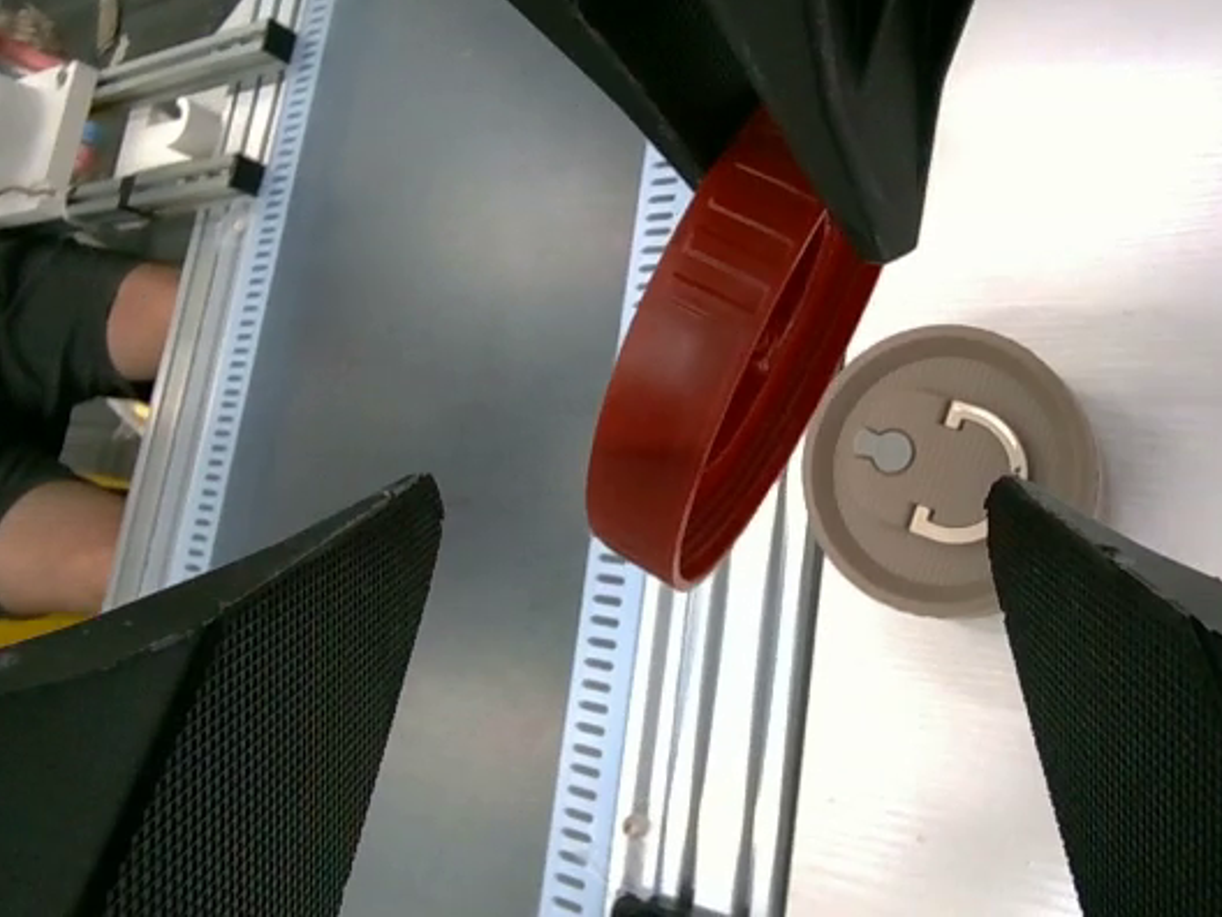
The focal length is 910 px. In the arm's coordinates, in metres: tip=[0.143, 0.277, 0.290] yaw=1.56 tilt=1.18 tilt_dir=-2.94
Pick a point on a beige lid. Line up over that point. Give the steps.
Beige lid: at (945, 408)
Where the gripper would land: (708, 492)
Offset right in the picture ≈ -0.012 m (as if seen from straight overhead; perspective puts the point's pixel right of the landing spot)
Offset up in the picture ≈ 0.059 m
Picture right, in the arm's axes = (cos(yaw), sin(yaw)) = (cos(1.56), sin(1.56)) = (0.011, 1.000)
Picture up, in the arm's axes = (-sin(yaw), cos(yaw)) = (-1.000, 0.011)
Move = offset right × picture right + offset up × picture up = -0.012 × (0.011, 1.000) + 0.059 × (-1.000, 0.011) = (-0.059, -0.011) m
New position = tip + move = (0.143, 0.277) + (-0.059, -0.011) = (0.084, 0.266) m
Length of the move = √((-0.059)² + (-0.011)²) = 0.060 m
Lined up before the move (within 0.02 m)? 0.060 ≥ 0.02, so no
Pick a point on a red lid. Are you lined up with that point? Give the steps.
Red lid: at (755, 302)
Where the gripper would land: (708, 492)
Offset right in the picture ≈ 0.014 m
Offset up in the picture ≈ 0.027 m
Picture right, in the arm's axes = (cos(yaw), sin(yaw)) = (cos(1.56), sin(1.56)) = (0.011, 1.000)
Picture up, in the arm's axes = (-sin(yaw), cos(yaw)) = (-1.000, 0.011)
Move = offset right × picture right + offset up × picture up = 0.014 × (0.011, 1.000) + 0.027 × (-1.000, 0.011) = (-0.027, 0.014) m
New position = tip + move = (0.143, 0.277) + (-0.027, 0.014) = (0.116, 0.291) m
Length of the move = √((-0.027)² + 0.014²) = 0.030 m
Lined up (within 0.02 m)? 0.030 ≥ 0.02, so no
